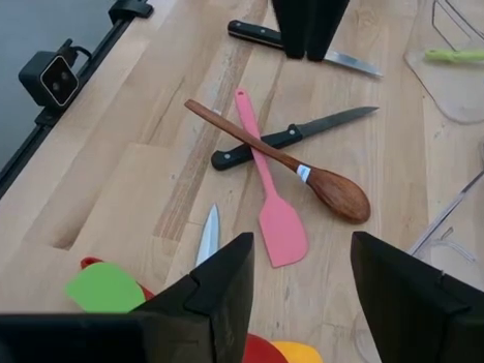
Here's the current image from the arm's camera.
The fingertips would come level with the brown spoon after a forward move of 21 cm.
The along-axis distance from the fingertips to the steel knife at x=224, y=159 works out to 24 cm.
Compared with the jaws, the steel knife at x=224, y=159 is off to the left.
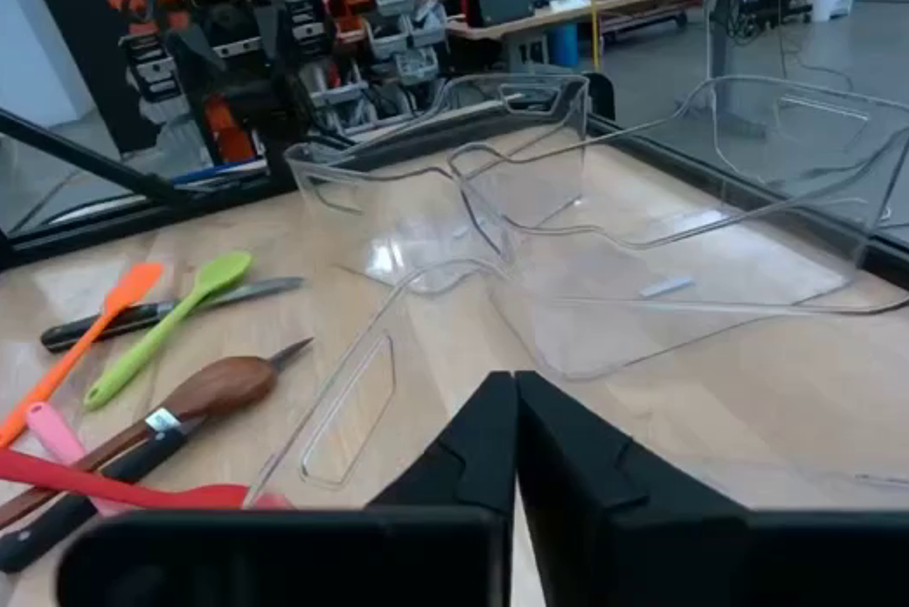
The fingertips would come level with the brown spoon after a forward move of 22 cm.
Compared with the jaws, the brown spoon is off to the left.
